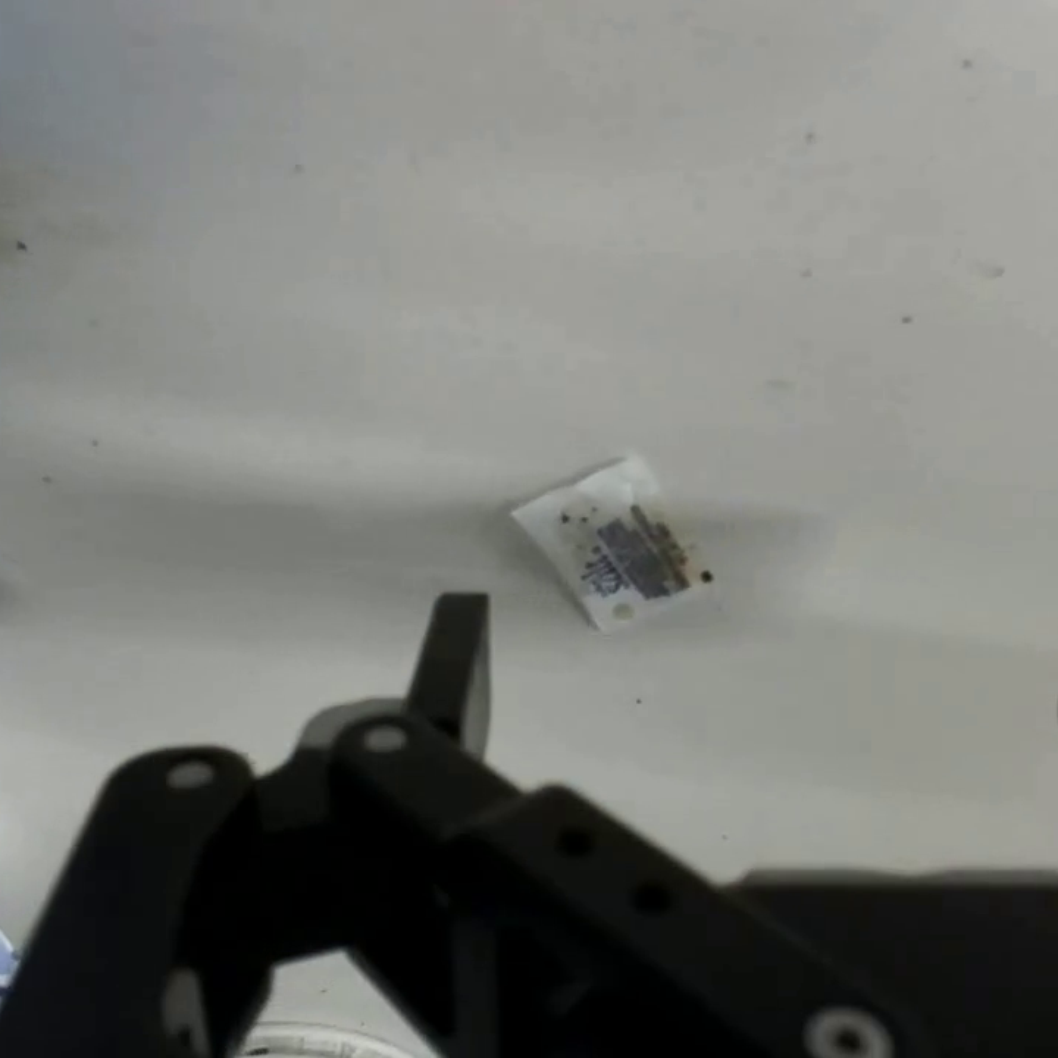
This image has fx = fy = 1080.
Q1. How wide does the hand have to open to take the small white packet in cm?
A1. Somewhere near 2.4 cm.

